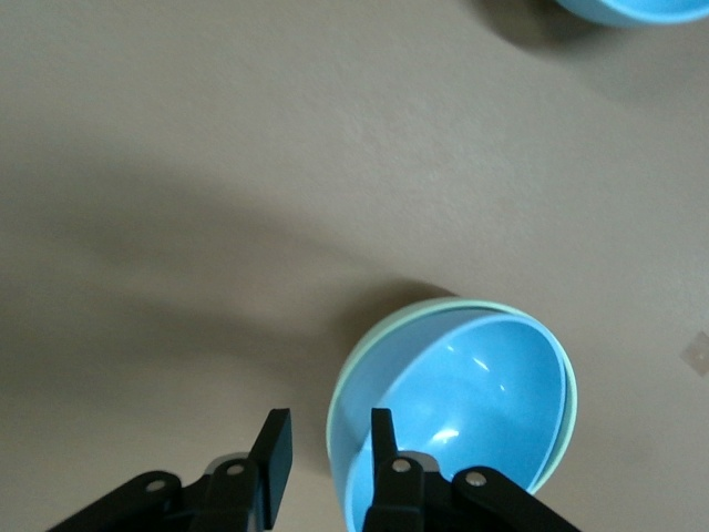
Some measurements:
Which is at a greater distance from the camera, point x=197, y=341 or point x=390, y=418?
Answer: point x=197, y=341
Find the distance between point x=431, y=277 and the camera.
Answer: 25.4 centimeters
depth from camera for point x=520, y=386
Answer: 24.3 centimeters
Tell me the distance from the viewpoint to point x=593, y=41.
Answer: 23.6 centimeters
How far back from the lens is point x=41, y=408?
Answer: 23.8 centimeters
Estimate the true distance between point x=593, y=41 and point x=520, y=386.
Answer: 19.7 centimeters
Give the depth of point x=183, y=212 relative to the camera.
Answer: 22.5 centimeters
